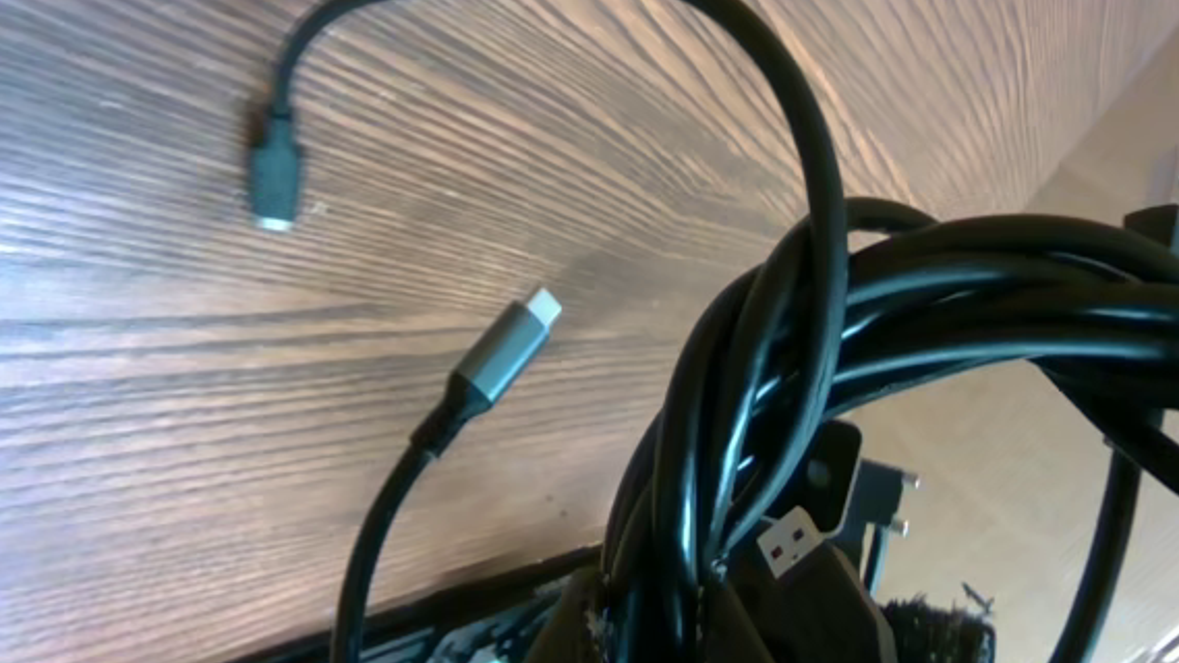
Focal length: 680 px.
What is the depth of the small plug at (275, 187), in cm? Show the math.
Physical size ≈ 3.3 cm
Endpoints: (275, 114), (275, 231)
Apparent size = 231 − 114 = 117 px
Distance = focal length × physical size ÷ apparent size = 680 × 3.3 ÷ 117 = 19.2 cm
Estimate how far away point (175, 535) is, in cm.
23.8
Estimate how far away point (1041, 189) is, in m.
0.82
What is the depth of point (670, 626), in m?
0.08
